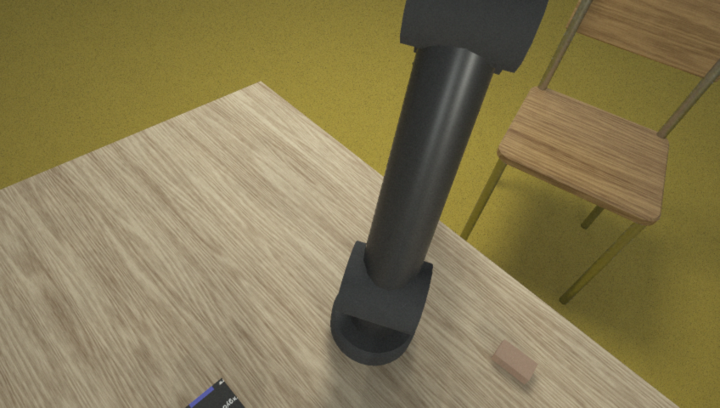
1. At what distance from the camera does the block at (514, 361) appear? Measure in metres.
0.553
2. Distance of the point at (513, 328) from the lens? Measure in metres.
0.600
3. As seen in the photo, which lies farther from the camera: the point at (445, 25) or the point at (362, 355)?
point at (362, 355)
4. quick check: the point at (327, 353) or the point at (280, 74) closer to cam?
point at (327, 353)
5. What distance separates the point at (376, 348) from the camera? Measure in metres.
0.522
